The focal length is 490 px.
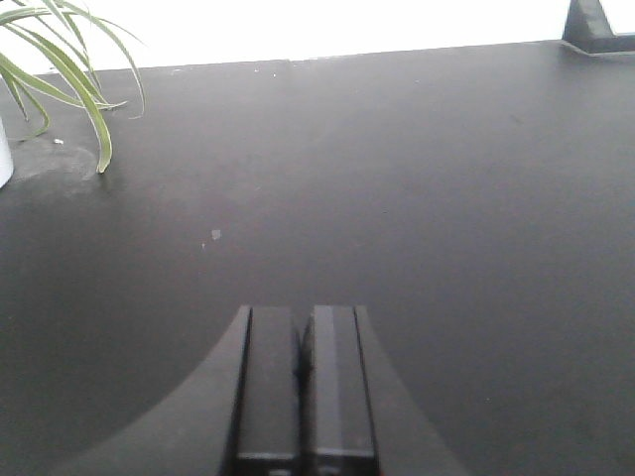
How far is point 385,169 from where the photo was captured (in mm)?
470

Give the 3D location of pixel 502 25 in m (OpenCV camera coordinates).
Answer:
(0.341, -0.332, 0.855)

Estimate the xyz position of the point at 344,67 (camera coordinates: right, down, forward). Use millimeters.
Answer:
(58, -223, 737)

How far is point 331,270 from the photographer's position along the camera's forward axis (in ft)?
1.147

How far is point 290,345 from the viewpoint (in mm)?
101

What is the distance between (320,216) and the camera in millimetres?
410

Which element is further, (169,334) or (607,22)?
(607,22)

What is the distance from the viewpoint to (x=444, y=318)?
0.302 metres

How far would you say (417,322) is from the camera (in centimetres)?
30.0

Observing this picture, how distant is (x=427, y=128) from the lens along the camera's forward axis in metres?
0.541

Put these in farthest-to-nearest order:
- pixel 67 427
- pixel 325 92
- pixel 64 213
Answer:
pixel 325 92 > pixel 64 213 > pixel 67 427

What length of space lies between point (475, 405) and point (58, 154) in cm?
50.5

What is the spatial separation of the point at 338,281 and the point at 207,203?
161mm

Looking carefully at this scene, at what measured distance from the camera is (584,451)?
0.223m

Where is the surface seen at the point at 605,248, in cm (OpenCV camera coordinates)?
(21.1, 2.3, 34.8)

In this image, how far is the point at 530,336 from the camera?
0.286 metres

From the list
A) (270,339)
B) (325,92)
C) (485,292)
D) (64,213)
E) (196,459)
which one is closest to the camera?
(196,459)

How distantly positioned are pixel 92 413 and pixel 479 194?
32.9 cm

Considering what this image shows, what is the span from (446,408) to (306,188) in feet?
0.809

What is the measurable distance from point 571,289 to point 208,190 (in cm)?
30.8

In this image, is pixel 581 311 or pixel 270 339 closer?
pixel 270 339

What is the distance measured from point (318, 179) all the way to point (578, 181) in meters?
0.226

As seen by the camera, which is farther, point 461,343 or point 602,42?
point 602,42
